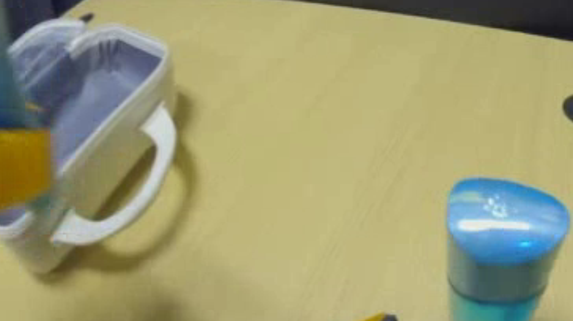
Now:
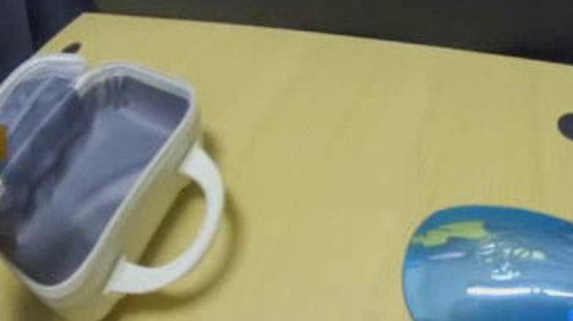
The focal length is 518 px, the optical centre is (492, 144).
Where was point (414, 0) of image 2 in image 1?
out of view
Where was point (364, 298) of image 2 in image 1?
[305, 278]
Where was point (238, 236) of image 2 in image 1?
[194, 199]
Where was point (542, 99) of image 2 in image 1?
[550, 78]
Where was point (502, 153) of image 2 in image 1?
[496, 132]
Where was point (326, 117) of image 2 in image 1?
[313, 87]
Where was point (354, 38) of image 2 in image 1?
[362, 11]
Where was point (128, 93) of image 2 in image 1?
[118, 56]
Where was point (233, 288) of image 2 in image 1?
[184, 253]
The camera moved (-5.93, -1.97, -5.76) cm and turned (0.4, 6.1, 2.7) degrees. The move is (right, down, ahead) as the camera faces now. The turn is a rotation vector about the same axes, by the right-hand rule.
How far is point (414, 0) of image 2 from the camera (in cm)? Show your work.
Same point in image 1: out of view, so can't triangulate
Depth by eye ≈ 65.2 cm
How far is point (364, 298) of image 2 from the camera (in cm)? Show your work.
Same point in image 1: (305, 278)
Lens distortion: too large to triangulate
Depth by eye ≈ 36.6 cm
